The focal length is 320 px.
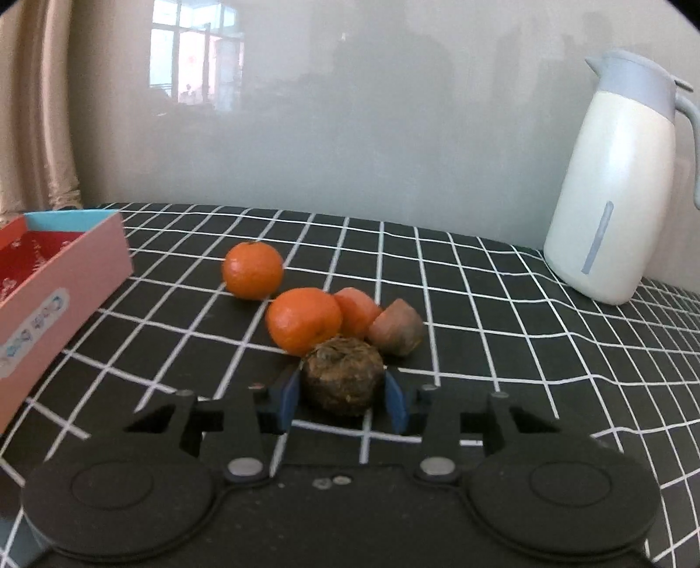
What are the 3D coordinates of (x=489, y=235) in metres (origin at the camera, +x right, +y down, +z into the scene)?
(0.177, -0.076, 0.368)

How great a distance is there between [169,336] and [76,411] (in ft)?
0.256

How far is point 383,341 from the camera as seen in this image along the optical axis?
0.175 m

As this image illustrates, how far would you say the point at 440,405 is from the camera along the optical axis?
3.18 inches

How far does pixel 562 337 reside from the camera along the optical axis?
208 millimetres

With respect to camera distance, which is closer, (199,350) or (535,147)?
(199,350)

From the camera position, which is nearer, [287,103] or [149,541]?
[149,541]

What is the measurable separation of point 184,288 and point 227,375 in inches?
3.80

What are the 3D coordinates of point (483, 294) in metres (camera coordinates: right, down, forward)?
(0.114, -0.003, 0.253)

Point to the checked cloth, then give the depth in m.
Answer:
(481,349), 0.199 m

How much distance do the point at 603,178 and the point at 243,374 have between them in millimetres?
333

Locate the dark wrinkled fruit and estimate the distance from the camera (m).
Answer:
(341,375), 0.123 m

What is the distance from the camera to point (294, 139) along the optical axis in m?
0.339

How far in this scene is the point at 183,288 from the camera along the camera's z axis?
0.223 meters

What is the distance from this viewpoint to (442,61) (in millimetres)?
267

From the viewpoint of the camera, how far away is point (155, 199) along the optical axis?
398 mm

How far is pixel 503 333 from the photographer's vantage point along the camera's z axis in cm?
21.4

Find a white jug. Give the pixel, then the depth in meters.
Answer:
(613, 192), 0.210 meters

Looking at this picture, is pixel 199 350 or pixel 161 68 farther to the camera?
pixel 161 68

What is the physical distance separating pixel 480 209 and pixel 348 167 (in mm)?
162
